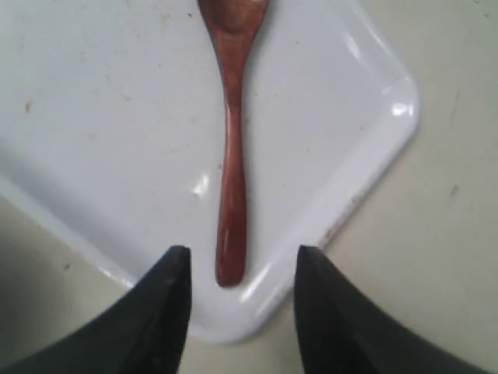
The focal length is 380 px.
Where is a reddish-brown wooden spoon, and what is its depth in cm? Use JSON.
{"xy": [232, 164], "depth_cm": 19.0}
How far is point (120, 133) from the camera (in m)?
0.18
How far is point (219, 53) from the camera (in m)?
0.19
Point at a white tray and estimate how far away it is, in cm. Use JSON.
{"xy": [94, 149], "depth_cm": 17.3}
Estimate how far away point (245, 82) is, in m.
0.20
